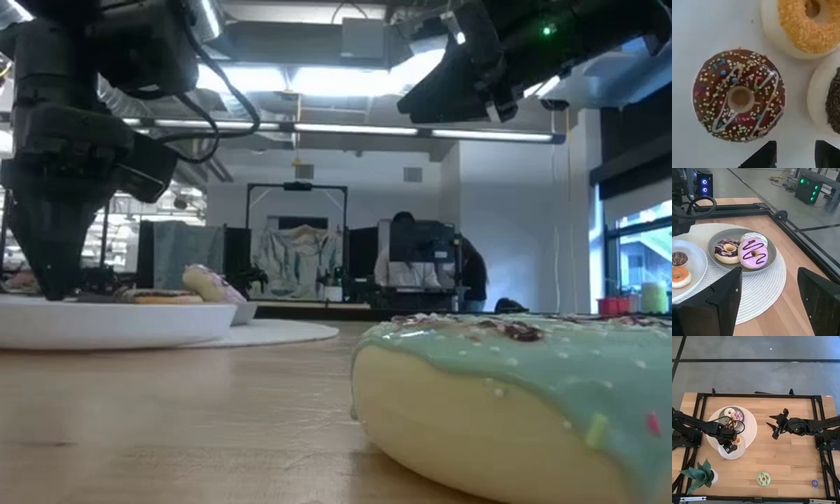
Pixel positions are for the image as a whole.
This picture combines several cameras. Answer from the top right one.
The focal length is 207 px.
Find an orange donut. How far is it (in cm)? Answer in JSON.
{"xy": [819, 18], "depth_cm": 9.2}
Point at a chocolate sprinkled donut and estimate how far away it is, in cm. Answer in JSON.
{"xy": [740, 94], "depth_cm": 9.2}
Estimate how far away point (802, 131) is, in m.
0.128
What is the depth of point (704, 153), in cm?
11.6
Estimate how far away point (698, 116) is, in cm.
8.7
